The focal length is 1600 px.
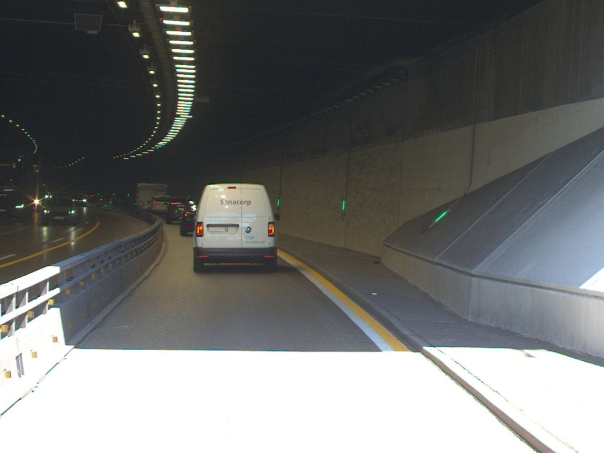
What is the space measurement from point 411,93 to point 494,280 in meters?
22.2

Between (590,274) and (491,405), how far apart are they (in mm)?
4591

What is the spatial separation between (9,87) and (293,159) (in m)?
16.6

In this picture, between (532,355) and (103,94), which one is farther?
(103,94)

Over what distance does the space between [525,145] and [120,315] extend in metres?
10.2

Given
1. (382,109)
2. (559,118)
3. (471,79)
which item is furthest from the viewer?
(382,109)

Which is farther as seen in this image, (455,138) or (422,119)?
(422,119)

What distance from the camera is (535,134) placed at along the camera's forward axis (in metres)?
27.3

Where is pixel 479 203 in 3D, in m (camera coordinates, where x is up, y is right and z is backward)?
(0.41, 3.24, -29.36)

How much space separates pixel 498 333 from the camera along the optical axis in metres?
17.8

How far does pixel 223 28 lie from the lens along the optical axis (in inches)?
1314

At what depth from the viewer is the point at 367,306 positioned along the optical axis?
2264 cm

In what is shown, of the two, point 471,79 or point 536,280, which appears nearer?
point 536,280

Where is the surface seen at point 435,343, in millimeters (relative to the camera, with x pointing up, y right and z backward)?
(-1209, 1390, -16699)

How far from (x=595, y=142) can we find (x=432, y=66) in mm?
15297

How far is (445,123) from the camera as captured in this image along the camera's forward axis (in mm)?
36057

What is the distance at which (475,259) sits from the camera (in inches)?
854

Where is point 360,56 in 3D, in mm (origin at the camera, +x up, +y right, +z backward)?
(3992, 1395, -38084)

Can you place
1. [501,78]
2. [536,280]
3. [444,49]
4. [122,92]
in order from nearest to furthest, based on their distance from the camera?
[536,280] → [501,78] → [444,49] → [122,92]

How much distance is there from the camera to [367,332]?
18.3 meters

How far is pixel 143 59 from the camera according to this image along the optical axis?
140 feet

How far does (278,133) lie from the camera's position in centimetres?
7798

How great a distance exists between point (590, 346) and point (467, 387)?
10.3 ft
